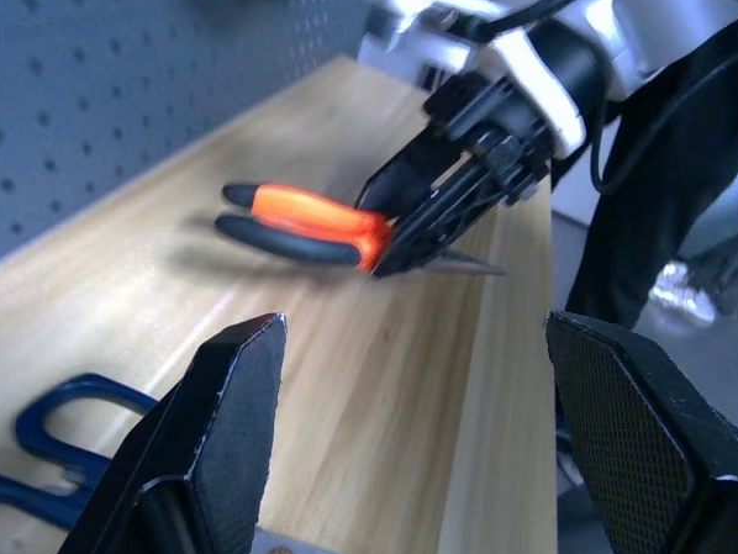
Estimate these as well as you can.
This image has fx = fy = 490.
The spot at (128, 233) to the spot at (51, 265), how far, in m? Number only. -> 0.042
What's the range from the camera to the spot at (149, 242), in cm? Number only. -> 26.5
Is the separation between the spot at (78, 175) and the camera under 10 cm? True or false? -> false
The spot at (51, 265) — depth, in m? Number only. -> 0.235
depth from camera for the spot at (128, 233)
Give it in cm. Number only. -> 26.5
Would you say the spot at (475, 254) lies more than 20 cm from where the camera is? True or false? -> true
